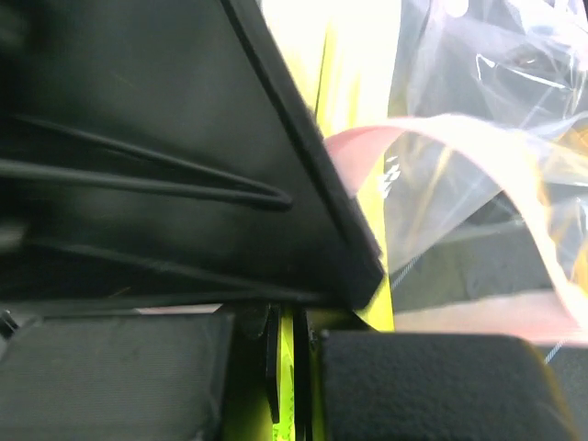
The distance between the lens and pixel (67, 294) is 57 mm.
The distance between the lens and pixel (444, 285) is 229 mm.
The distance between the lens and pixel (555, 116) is 238 mm.
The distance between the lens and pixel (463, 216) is 237 mm.
